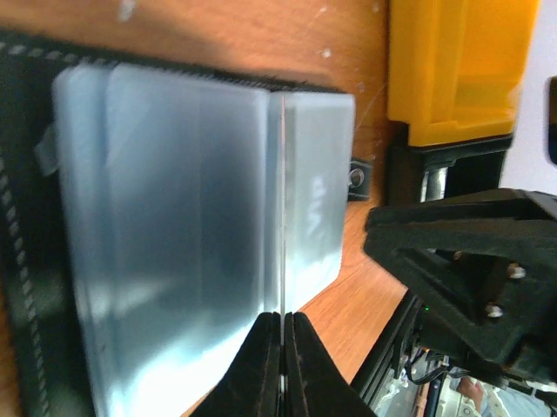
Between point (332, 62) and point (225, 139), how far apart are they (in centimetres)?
9.6

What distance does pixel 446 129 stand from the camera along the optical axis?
0.697 feet

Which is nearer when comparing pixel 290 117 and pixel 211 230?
pixel 211 230

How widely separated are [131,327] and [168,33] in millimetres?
75

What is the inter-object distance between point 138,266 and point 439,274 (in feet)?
0.488

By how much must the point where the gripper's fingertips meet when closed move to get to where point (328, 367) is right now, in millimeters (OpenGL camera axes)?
(8, 6, 33)

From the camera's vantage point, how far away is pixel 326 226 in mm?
161

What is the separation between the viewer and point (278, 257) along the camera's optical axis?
133 mm

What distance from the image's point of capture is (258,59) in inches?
4.71

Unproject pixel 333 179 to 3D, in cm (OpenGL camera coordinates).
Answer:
(2.7, 1.4, -15.8)

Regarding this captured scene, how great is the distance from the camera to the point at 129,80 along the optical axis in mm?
68

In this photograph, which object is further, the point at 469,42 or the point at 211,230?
the point at 469,42

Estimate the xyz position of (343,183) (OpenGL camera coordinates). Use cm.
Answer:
(3.3, 1.3, -16.8)

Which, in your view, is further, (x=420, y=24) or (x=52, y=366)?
(x=420, y=24)

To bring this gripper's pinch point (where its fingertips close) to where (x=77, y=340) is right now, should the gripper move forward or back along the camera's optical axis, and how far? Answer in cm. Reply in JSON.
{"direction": "back", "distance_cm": 1.9}

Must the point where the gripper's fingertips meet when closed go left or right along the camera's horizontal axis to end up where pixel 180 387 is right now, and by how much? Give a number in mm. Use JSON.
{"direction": "left", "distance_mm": 28}

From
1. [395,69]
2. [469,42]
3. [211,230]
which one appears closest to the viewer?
[211,230]

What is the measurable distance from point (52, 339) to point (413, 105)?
0.212 metres

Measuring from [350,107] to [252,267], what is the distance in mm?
88

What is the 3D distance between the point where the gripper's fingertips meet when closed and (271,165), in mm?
56

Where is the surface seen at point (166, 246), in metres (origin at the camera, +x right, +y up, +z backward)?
(-0.027, -0.009, -0.083)

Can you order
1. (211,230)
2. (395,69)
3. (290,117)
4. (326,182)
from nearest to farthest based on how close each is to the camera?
(211,230) < (290,117) < (326,182) < (395,69)

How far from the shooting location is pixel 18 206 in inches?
2.50

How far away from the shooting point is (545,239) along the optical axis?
0.131 metres

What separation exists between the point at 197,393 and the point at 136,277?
4.9cm

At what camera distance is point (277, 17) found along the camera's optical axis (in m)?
0.124

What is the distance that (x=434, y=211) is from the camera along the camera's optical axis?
17.8cm
